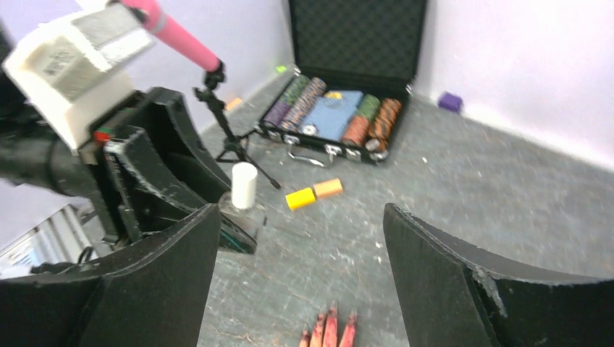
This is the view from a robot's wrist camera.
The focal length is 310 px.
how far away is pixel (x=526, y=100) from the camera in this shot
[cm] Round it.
58 cm

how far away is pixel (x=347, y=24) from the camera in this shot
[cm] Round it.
67 cm

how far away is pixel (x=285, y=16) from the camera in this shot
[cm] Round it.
87 cm

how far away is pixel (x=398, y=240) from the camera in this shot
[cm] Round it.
12 cm

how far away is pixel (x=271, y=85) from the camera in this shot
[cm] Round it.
84 cm

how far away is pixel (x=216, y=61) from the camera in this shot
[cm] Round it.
52 cm

